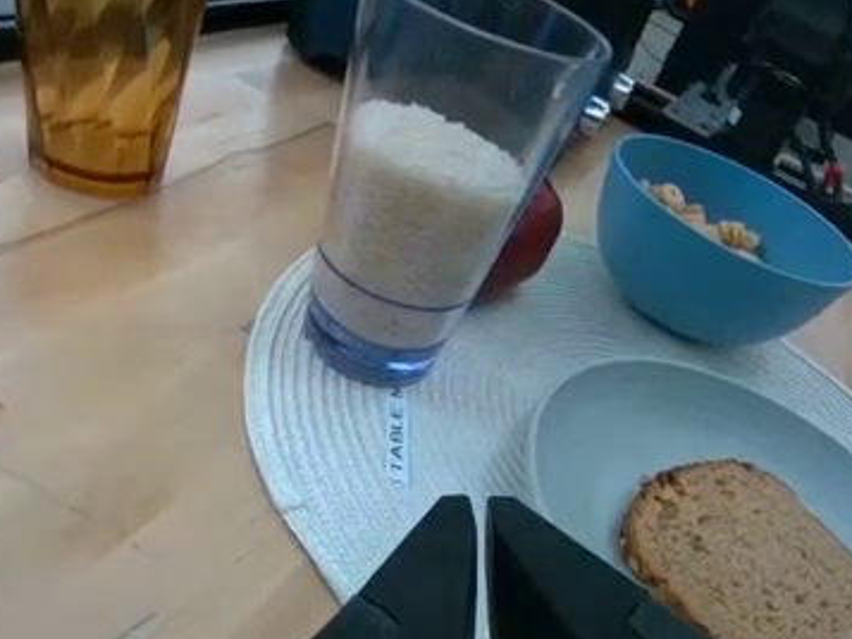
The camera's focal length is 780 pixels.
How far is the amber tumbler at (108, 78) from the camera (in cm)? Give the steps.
Real span ≈ 6.6 cm
Opposite edges: (25, 78), (184, 78)
Apparent span = 184 - 25 = 159 px
Depth = focal length · real span / apparent span = 780 · 6.6 / 159 = 32.4 cm
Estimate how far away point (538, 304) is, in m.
0.415
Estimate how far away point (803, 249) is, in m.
0.447
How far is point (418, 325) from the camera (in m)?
0.302
